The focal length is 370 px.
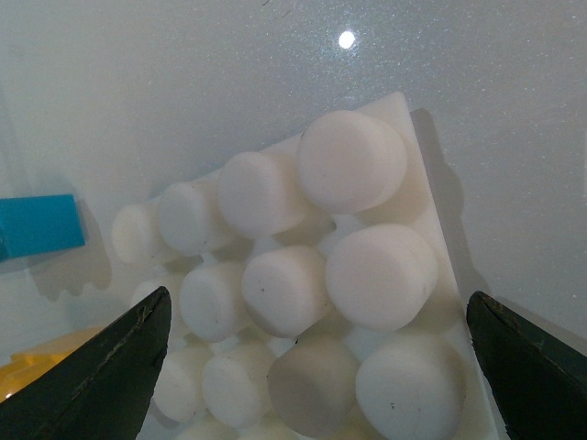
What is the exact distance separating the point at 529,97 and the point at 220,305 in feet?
0.352

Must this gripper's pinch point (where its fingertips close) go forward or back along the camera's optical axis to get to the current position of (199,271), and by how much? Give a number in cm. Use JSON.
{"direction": "forward", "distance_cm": 2.5}

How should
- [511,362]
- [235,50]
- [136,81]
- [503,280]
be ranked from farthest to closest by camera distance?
[136,81]
[235,50]
[503,280]
[511,362]

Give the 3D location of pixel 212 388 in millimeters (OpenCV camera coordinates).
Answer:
(-29, 58, 128)

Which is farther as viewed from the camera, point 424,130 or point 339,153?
point 424,130

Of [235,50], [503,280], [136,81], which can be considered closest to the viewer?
[503,280]

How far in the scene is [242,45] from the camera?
0.457ft

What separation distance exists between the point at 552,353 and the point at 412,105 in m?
0.073

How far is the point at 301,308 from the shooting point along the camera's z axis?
0.332ft

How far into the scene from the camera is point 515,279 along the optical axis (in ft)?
0.334

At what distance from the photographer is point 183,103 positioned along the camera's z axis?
6.27 inches

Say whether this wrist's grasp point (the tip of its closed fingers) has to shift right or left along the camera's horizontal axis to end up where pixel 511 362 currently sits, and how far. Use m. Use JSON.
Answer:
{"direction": "right", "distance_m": 0.041}

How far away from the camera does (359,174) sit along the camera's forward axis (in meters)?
0.086

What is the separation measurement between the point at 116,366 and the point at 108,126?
0.153m

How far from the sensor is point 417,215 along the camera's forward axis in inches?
3.95

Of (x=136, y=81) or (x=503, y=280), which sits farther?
(x=136, y=81)

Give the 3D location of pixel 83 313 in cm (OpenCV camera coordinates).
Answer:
(-12.8, 5.4, 22.0)

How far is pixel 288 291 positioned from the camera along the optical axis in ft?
0.336

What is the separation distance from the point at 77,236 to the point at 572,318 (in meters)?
0.229

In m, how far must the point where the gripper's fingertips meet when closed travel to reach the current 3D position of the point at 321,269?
0.012

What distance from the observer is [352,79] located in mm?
118

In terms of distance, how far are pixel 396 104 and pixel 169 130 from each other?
0.350 ft

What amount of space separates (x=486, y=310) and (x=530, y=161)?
0.137ft

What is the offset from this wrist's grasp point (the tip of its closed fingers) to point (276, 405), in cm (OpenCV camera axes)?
(-1.3, 3.2, 0.9)

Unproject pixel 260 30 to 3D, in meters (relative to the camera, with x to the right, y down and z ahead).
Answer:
(-0.013, -0.072, 0.135)

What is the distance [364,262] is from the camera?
87 mm

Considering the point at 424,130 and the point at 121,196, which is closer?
the point at 424,130
